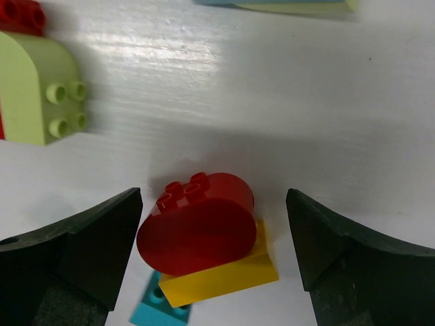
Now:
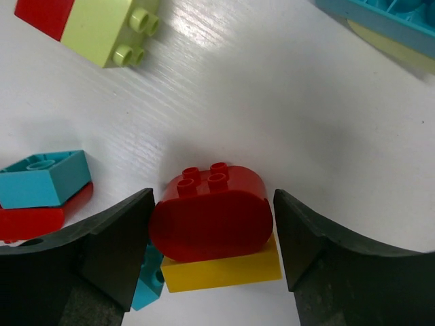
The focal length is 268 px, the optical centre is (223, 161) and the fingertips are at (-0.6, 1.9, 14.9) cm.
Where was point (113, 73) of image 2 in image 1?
[71, 142]
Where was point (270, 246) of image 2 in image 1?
[259, 249]
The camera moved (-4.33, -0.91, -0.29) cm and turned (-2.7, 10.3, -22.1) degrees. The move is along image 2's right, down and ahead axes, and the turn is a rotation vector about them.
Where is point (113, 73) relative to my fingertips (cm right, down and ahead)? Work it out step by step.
In image 1: (71, 142)
Lens distortion: small
Corrected for the turn = (71, 142) rotated by (2.7, -10.3, 22.1) degrees = (23, 53)
Shift in x = 23 - 113 = -90 px
Pixels from centre = 23 - 223 = -200 px
Depth = (focal length * move right - pixels from centre * move ahead) / shift = (268 * (-4.33) - (-200) * (-0.29)) / (-90) = (-1160.44 - 58) / (-90) = -1218.44 / (-90) = 13.5 cm
Right of the camera = (x - centre x) * depth / focal length = (113 - 223) * 13.5 / 268 = -5.5 cm
Down from the camera = (y - centre y) * depth / focal length = (73 - 161) * 13.5 / 268 = -4.4 cm
From the fingertips = (right, down, depth) - fingertips = (-5.5, -4.4, 13.5) - (-0.6, 1.9, 14.9) = (-4.9, -6.3, -1.4) cm
Between the fingers? no
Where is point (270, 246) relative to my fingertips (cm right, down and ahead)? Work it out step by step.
In image 1: (259, 249)
Lens distortion: small
Corrected for the turn = (259, 249) rotated by (2.7, -10.3, 22.1) degrees = (179, 234)
Shift in x = 179 - 270 = -91 px
Pixels from centre = 179 - 223 = -44 px
Depth = (focal length * move right - pixels from centre * move ahead) / shift = (268 * (-4.33) - (-44) * (-0.29)) / (-91) = (-1160.44 - 12.76) / (-91) = -1173.2 / (-91) = 12.9 cm
Right of the camera = (x - centre x) * depth / focal length = (270 - 223) * 12.9 / 268 = 2.3 cm
Down from the camera = (y - centre y) * depth / focal length = (246 - 161) * 12.9 / 268 = 4.1 cm
From the fingertips = (right, down, depth) - fingertips = (2.3, 4.1, 12.9) - (-0.6, 1.9, 14.9) = (2.9, 2.2, -2.0) cm
Between the fingers? maybe
